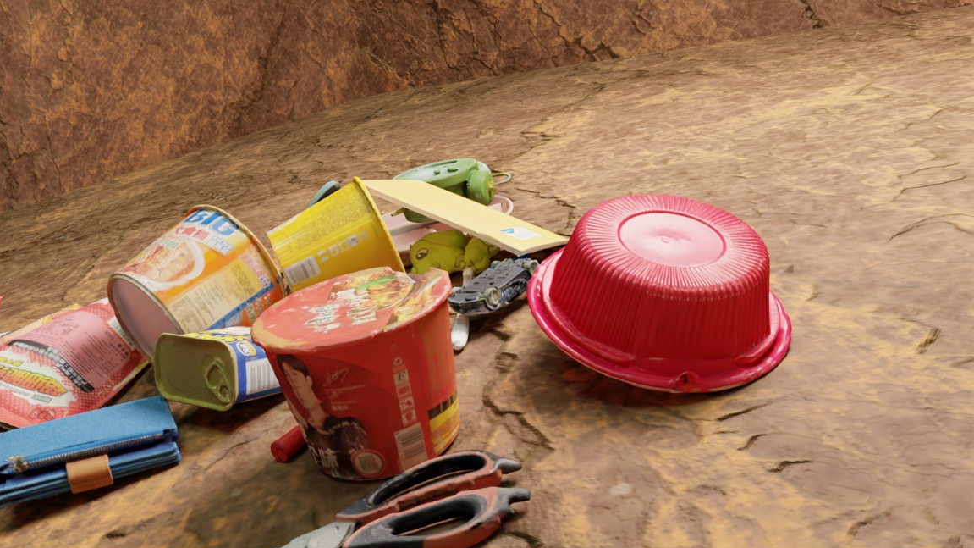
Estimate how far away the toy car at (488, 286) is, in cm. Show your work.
Endpoints: (458, 314), (533, 259)
Real size ≈ 8.6 cm
Size in pixels = √((533 - 458)² + (314 - 259)²) = 93 px
Focal length ≈ 780 px
Depth = focal length · real size / size in pixels = 780 · 8.6 / 93 = 72.1 cm
